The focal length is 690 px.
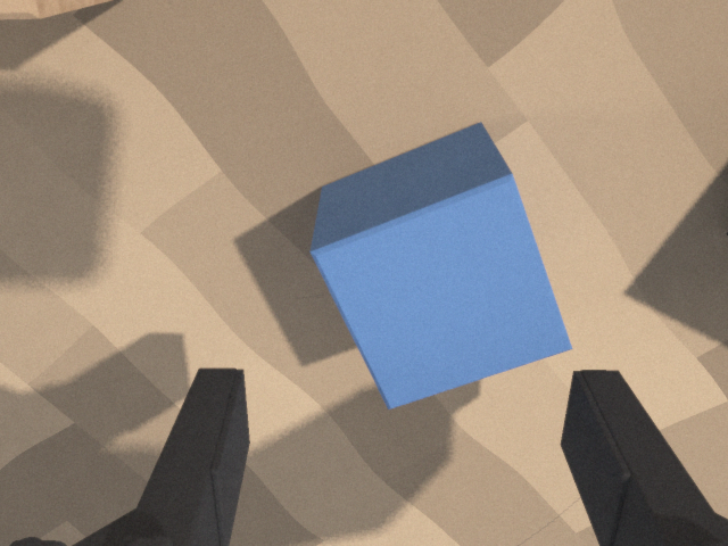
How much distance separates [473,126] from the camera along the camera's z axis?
0.144m

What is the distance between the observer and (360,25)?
0.137 metres

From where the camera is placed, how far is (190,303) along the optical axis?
16.5 cm

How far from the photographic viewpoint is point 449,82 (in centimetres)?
14.2

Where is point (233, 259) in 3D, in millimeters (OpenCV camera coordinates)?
(-30, -3, 160)

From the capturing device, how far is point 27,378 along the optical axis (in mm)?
175

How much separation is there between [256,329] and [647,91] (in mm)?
102

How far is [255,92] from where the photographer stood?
0.470ft

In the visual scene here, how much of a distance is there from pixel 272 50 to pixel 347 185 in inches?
1.23

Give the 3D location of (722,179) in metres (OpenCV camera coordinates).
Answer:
(0.077, -0.020, 0.151)

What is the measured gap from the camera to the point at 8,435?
0.183 metres

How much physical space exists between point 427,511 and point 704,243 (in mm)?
101

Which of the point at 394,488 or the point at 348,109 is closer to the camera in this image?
the point at 348,109

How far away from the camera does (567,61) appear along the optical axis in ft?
0.461

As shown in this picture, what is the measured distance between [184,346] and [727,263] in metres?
0.129

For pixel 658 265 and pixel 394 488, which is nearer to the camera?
pixel 658 265
